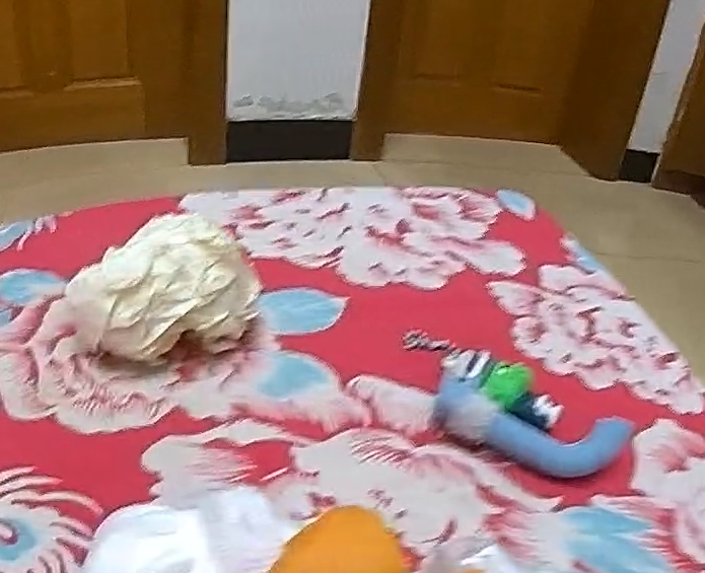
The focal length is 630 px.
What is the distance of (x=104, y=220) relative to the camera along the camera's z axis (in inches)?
12.53

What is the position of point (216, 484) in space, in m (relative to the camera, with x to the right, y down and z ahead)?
(-0.044, 0.063, 0.189)

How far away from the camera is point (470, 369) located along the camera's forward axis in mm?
229

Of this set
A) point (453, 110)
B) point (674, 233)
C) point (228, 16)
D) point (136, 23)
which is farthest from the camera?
point (453, 110)

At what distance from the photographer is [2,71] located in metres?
1.557

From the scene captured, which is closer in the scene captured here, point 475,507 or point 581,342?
point 475,507

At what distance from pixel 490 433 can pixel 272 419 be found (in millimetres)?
77

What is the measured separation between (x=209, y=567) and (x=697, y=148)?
96.07 inches

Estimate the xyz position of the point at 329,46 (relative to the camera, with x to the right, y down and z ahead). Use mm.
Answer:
(-46, -651, 1589)

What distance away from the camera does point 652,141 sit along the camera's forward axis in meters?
2.052

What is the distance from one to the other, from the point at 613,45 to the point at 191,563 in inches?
86.62

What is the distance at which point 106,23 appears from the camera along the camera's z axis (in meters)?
1.560

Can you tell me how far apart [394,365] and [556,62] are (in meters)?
2.111

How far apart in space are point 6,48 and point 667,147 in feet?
7.100

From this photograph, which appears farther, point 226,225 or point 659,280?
point 659,280

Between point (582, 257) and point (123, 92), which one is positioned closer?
point (582, 257)

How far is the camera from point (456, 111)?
2046 mm

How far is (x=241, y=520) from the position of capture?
0.139m

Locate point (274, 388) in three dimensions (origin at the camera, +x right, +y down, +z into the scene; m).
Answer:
(-0.029, 0.038, 0.229)

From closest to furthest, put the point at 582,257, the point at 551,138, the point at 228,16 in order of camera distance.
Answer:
1. the point at 582,257
2. the point at 228,16
3. the point at 551,138

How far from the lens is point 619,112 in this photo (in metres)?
1.945

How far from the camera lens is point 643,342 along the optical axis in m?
0.295

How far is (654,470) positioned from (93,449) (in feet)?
0.702
